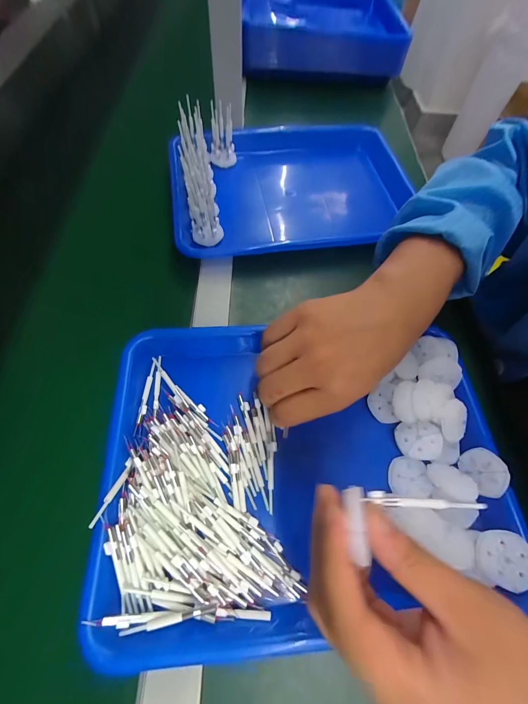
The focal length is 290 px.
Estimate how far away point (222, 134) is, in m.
0.402
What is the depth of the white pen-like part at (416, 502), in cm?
16.2
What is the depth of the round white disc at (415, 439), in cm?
26.4
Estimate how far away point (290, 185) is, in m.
0.398
